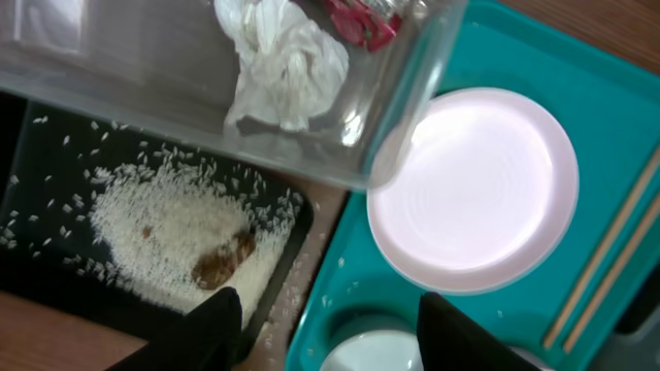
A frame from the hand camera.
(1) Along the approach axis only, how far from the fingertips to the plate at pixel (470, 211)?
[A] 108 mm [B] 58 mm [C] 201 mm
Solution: C
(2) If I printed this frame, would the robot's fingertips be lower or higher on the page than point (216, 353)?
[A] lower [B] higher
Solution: B
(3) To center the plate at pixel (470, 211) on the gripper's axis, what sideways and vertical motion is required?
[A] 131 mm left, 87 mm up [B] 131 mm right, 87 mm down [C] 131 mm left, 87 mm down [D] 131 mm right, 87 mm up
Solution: B
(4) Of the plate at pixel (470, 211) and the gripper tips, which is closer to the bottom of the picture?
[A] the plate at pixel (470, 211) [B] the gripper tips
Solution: B
